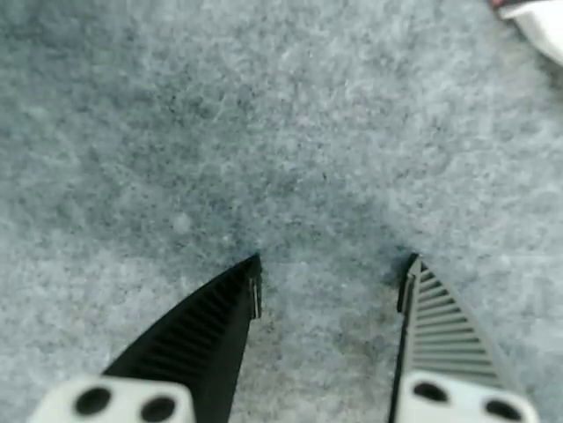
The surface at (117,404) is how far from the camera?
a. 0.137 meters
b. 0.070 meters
b. 0.070 meters
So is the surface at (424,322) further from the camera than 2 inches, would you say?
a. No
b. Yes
b. Yes
